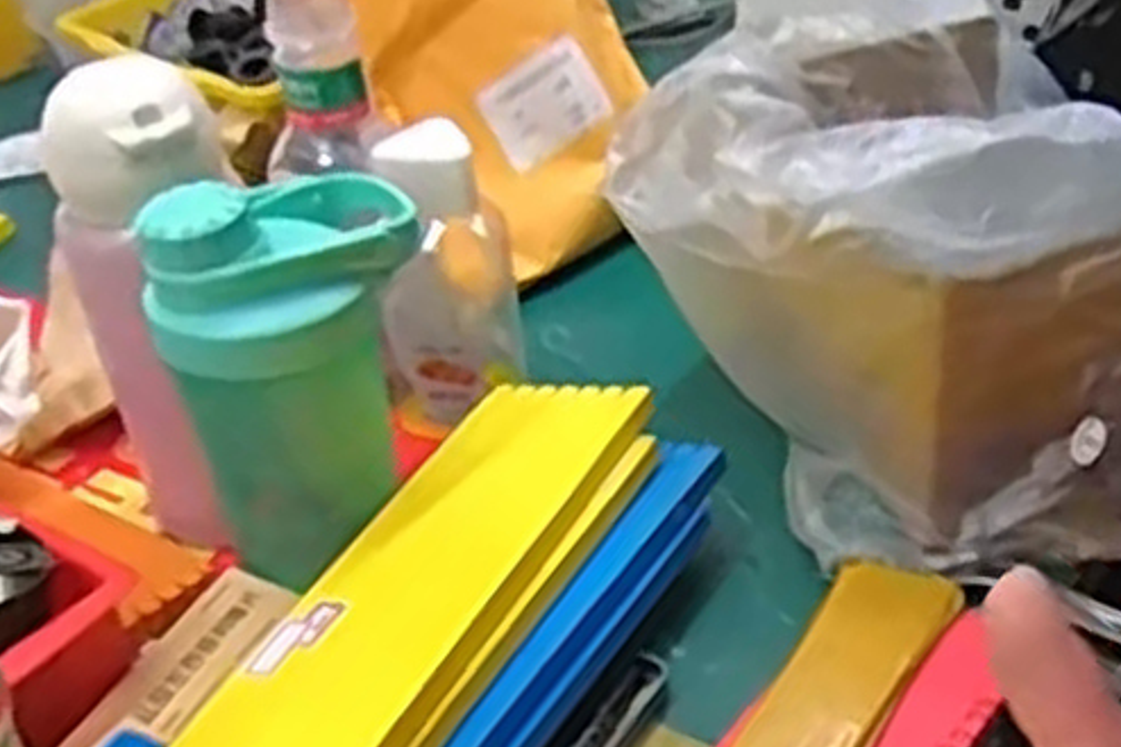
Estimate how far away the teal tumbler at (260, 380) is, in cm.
62.8
